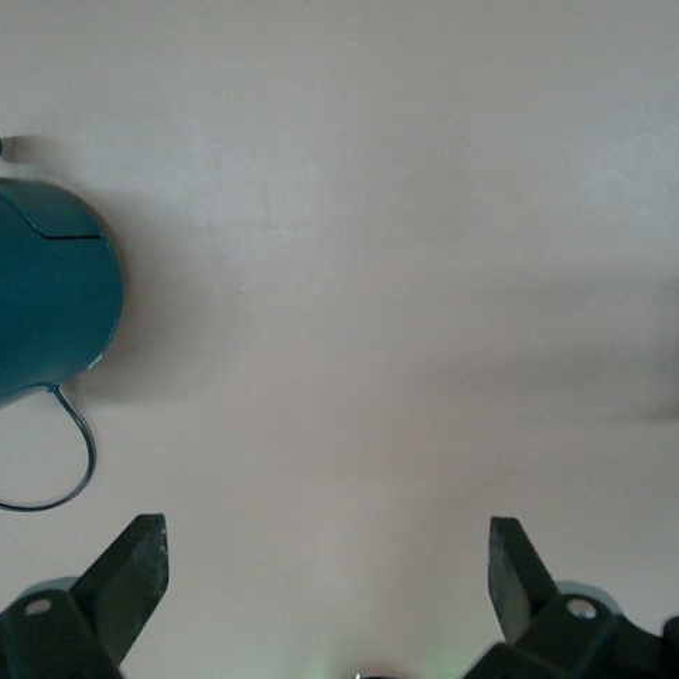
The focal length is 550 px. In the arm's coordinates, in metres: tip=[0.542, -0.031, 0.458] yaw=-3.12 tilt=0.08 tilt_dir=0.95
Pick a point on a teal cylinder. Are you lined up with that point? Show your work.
Teal cylinder: pixel (13, 279)
Going straight down, the gripper lands at: (372, 339)
Offset right in the image ~ -0.280 m
Offset up in the image ~ 0.079 m
Image right, in the arm's axes = (cos(yaw), sin(yaw)) = (cos(-3.12), sin(-3.12)) = (-1.000, -0.022)
Image up, in the arm's axes = (-sin(yaw), cos(yaw)) = (0.022, -1.000)
Move = offset right * image right + offset up * image up = -0.280 * (-1.000, -0.022) + 0.079 * (0.022, -1.000) = (0.282, -0.073) m
Goal = tip + move = (0.542, -0.031) + (0.282, -0.073) = (0.824, -0.104) m
Distance to move = sqrt(0.282**2 + (-0.073)**2) = 0.291 m
Lined up (within 0.02 m)? 0.291 >= 0.02, so no
